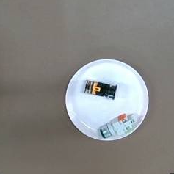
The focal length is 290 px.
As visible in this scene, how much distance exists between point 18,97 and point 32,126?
7.5cm

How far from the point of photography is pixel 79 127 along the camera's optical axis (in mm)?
652

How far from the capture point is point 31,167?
697 mm

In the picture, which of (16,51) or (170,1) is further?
(16,51)

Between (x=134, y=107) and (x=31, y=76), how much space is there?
24.5 centimetres

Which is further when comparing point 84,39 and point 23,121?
point 23,121

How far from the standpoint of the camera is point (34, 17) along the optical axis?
2.084 feet

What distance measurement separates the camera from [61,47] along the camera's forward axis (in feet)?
2.104

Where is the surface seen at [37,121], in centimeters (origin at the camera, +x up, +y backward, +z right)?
(-8.0, -67.6, -11.4)

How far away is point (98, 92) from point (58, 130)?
14.0cm

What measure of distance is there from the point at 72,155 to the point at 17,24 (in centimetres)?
32.9

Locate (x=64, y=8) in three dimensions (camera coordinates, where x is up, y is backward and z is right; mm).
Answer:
(174, -626, -50)

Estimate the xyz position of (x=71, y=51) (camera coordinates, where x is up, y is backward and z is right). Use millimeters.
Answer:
(80, -641, -34)

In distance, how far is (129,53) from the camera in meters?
0.629

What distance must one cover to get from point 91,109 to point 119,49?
0.149m

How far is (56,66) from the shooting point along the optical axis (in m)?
0.650

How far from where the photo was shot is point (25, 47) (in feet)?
2.129

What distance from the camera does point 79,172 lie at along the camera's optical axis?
2.255ft

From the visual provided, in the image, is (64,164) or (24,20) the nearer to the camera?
(24,20)

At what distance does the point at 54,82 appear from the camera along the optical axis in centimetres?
65.7

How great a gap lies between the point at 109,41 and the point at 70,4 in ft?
0.390
